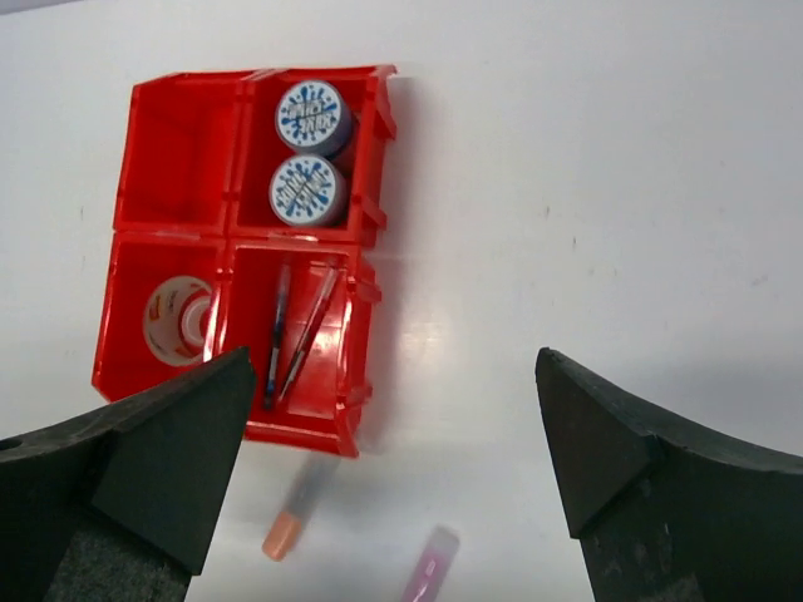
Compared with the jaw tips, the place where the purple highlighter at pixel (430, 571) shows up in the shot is lower.
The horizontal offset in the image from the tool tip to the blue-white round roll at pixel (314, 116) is 8.1 centimeters left.
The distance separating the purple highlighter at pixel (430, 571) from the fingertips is 34.3 centimeters.
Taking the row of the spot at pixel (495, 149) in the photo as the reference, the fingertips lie below it.
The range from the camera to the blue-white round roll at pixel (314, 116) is 42.1 centimeters.
